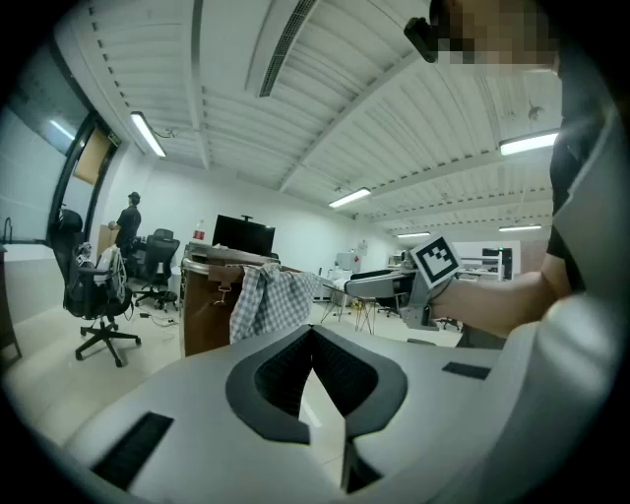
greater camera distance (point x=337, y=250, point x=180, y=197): point x=337, y=250
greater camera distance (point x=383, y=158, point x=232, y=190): point x=232, y=190
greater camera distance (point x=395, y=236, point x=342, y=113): point x=395, y=236
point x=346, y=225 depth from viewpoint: 4.61 meters
